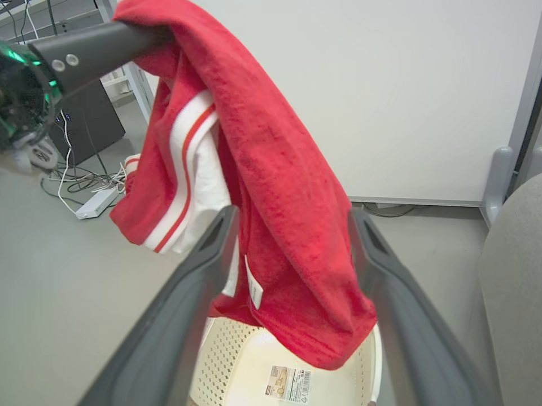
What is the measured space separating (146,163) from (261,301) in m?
0.105

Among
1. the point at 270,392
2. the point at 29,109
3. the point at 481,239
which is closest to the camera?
the point at 29,109

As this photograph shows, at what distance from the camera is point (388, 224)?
80.4 centimetres

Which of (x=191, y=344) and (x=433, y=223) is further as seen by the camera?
(x=433, y=223)

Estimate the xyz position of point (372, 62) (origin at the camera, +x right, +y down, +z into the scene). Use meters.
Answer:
(0.227, -0.316, 0.594)

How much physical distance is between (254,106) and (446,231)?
31.13 inches

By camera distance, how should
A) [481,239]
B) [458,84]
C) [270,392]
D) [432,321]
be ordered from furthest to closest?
[481,239]
[458,84]
[270,392]
[432,321]

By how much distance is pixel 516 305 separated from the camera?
1.042 feet

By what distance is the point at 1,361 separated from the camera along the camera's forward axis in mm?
702

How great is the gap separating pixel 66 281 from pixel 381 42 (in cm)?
111.2

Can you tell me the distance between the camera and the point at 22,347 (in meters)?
0.727

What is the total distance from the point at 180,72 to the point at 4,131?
0.075m

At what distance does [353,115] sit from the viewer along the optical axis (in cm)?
67.9

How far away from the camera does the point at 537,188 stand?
35.3 cm

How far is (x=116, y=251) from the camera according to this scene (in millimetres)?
968

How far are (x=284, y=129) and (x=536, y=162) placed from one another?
756mm

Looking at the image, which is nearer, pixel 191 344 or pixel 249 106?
pixel 191 344

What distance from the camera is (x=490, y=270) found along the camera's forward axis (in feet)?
1.370

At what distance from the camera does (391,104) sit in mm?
631

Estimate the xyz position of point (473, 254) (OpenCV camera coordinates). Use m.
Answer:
(0.514, 0.131, 0.651)

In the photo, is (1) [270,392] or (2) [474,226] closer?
(1) [270,392]

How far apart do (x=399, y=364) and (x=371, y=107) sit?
2.252 feet

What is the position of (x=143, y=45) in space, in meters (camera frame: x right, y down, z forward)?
(-0.059, -0.073, 0.130)
